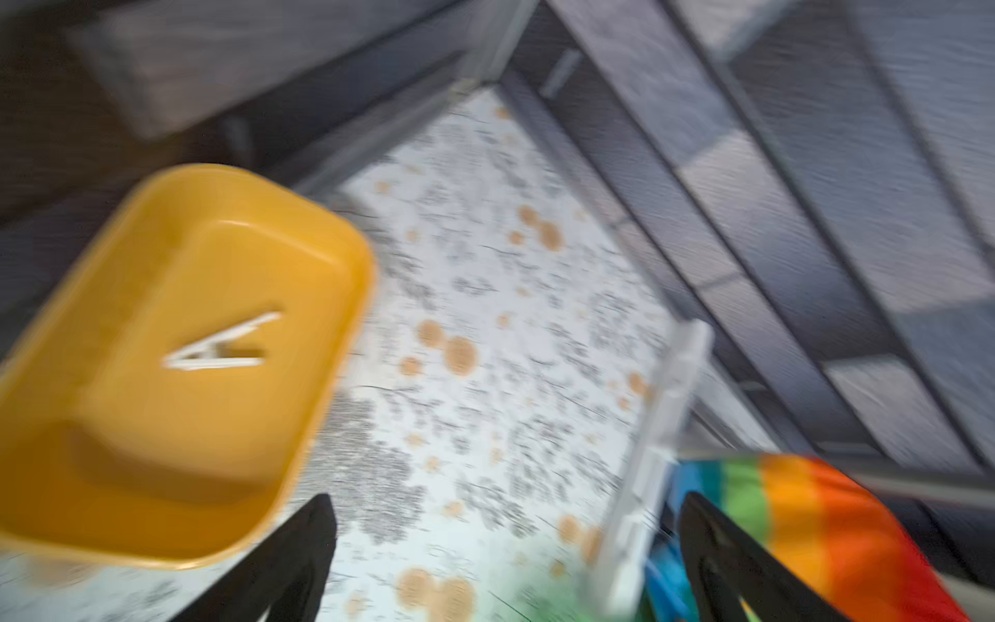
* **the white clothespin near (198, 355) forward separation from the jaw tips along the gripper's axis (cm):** 16.8
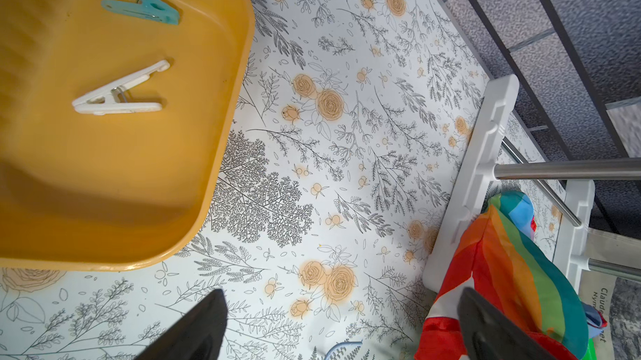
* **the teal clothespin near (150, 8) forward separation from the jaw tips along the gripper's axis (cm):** 19.8
